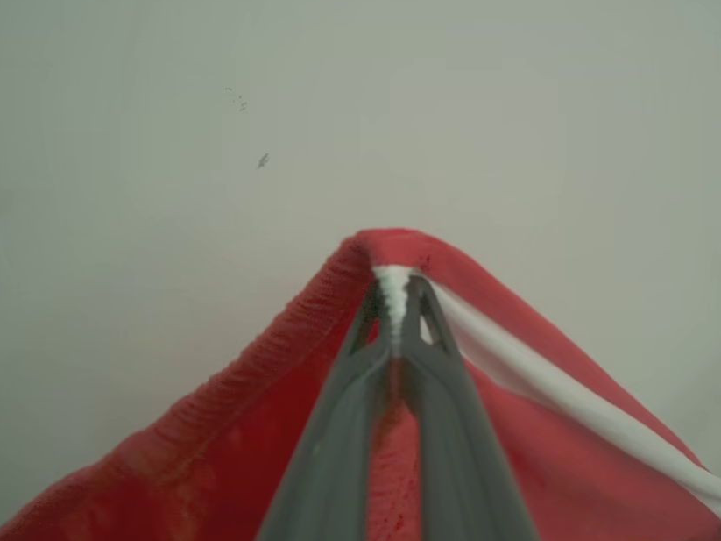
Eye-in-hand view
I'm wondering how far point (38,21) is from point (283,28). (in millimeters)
approximately 125 millimeters
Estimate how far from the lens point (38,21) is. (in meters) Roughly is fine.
approximately 0.22 meters
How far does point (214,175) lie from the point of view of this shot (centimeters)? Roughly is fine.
approximately 27 centimeters
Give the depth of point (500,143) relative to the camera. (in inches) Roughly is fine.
approximately 12 inches
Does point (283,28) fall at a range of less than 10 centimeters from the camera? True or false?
false
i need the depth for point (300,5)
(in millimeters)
approximately 258 millimeters
